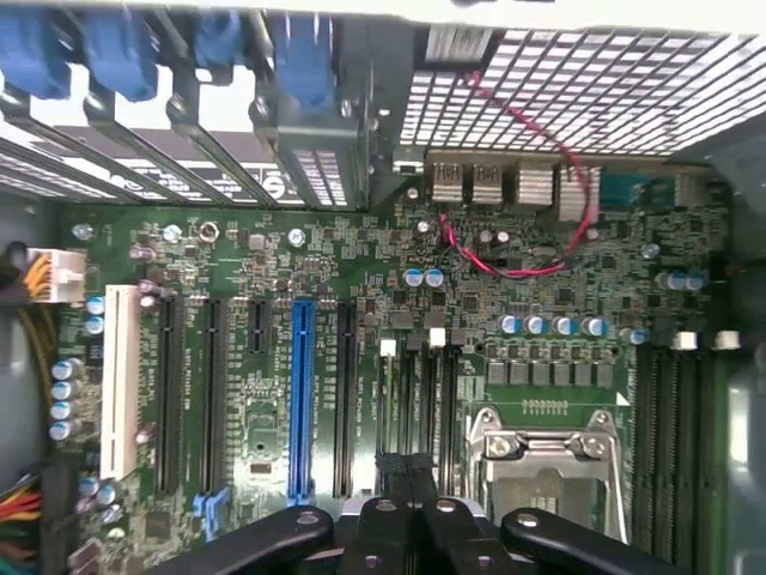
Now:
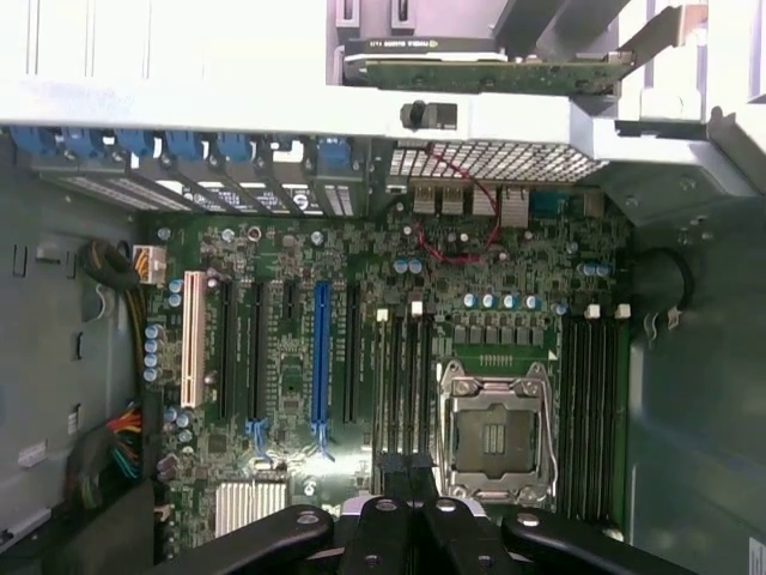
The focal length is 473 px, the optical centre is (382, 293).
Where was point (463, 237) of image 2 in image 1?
[502, 236]
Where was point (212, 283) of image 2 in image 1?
[147, 301]
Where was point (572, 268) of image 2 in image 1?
[650, 280]
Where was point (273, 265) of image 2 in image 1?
[235, 275]
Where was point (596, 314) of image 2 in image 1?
[690, 344]
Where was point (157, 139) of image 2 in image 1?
out of view
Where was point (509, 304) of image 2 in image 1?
[565, 330]
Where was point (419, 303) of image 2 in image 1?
[440, 329]
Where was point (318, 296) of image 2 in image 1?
[298, 319]
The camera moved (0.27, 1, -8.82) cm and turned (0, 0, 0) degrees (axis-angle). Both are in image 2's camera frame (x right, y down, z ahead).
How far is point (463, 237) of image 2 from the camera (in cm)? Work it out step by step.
Same point in image 1: (502, 236)
Lens distortion: small
With the camera's turn undone = (502, 236) rotated by (0, 0, 0) degrees = (502, 236)
Shift in x = 502 − 463 = 39 px
Pixels from centre = 502 − 382 = 120 px
Depth = (focal length × move right − pixels from centre × move ahead) ÷ shift = (473 × 0.27 − 120 × (-8.82)) ÷ 39 = (127.71 − (-1058.4)) ÷ 39 = 1186.11 ÷ 39 = 30.4 cm
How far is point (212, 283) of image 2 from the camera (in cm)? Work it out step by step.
Same point in image 1: (147, 301)
Lens distortion: small
With the camera's turn undone = (147, 301) rotated by (0, 0, 0) degrees = (147, 301)
Shift in x = 147 − 212 = -65 px
Pixels from centre = 147 − 382 = -235 px
Depth = (focal length × move right − pixels from centre × move ahead) ÷ shift = (473 × 0.27 − (-235) × (-8.82)) ÷ (-65) = (127.71 − 2072.7) ÷ (-65) = -1944.99 ÷ (-65) = 29.9 cm
